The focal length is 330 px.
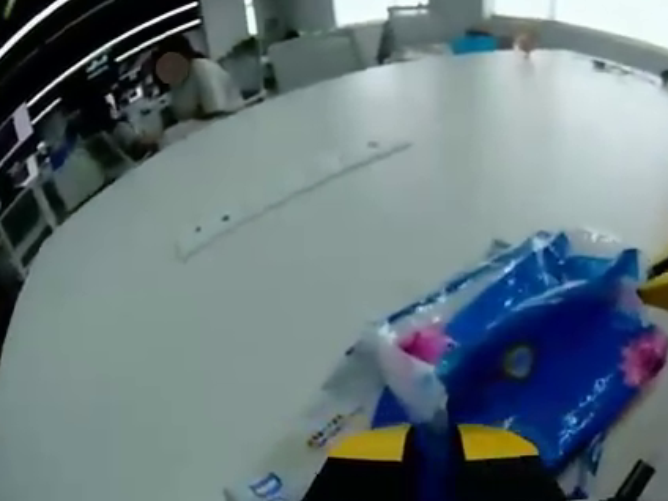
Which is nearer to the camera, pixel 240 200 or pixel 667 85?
pixel 240 200

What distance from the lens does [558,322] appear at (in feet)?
0.390

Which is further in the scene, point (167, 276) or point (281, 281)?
point (167, 276)

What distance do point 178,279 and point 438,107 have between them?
44.6 centimetres

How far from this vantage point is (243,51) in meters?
2.693

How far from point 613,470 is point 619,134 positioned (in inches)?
18.89

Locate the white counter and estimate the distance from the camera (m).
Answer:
(204, 352), 0.214 m

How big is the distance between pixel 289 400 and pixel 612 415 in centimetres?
16.4

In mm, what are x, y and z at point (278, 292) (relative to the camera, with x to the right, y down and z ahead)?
(-41, 29, 239)

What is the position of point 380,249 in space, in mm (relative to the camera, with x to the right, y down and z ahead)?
(34, -1, 247)

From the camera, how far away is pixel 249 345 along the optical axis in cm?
20.8

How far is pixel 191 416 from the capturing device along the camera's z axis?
0.579 ft

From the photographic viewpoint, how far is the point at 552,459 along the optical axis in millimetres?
91

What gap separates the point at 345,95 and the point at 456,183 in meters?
0.471

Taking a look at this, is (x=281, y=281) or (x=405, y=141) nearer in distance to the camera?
(x=281, y=281)

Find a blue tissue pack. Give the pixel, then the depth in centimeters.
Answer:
(542, 342), 11.8 centimeters

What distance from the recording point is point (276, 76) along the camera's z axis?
4.207 ft

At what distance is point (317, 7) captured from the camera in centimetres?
376.1

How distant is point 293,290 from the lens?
0.773ft
